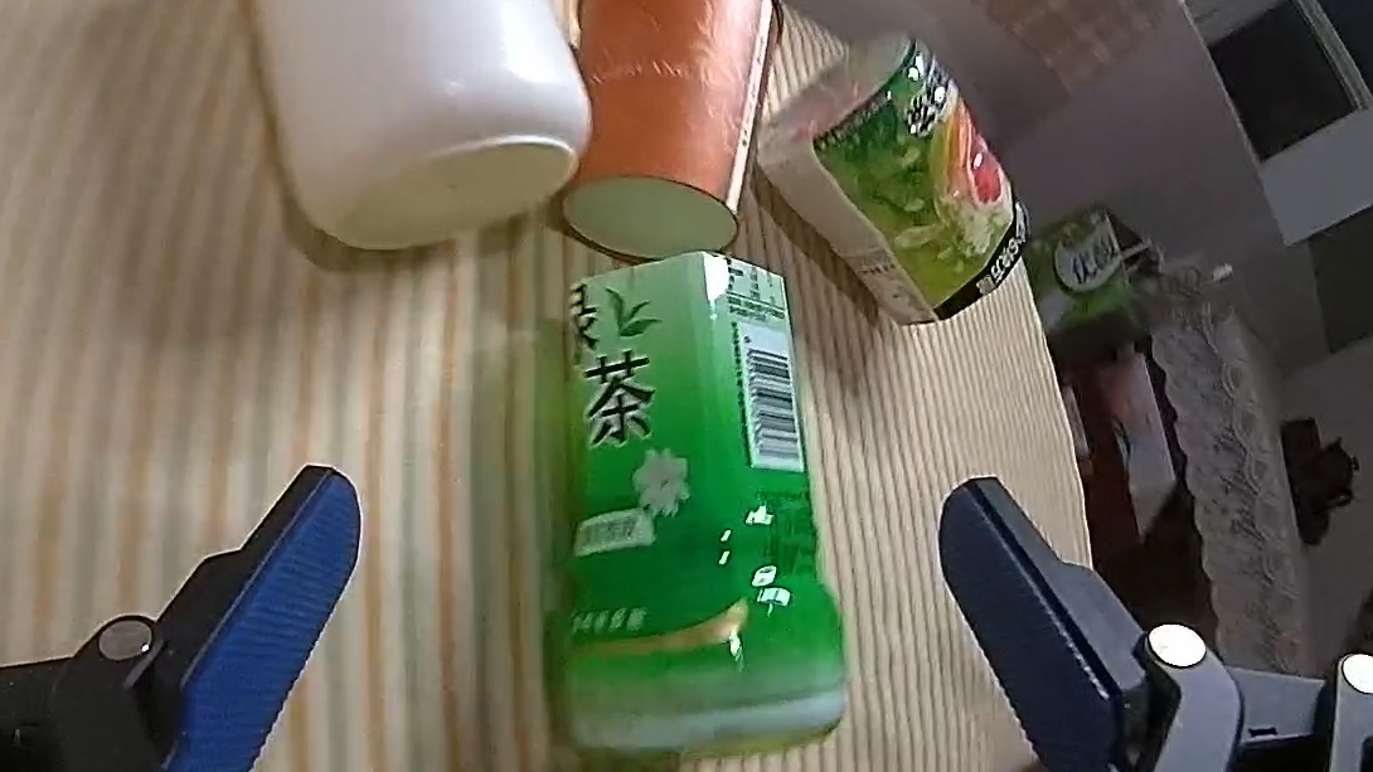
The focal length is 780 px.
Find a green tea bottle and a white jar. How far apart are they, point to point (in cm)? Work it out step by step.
Green tea bottle: pixel (704, 624), depth ≈ 14.6 cm
White jar: pixel (432, 106), depth ≈ 14.5 cm
Gap across the image ≈ 11.6 cm
Depth gap = 14.6 - 14.5 = 0.1 cm
Straight-line distance = sqrt(gap across the image^2 + depth gap^2) = sqrt(11.6^2 + 0.1^2) = 11.6 cm
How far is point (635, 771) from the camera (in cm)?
18.1
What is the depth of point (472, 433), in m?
0.19
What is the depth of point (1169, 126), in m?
0.63
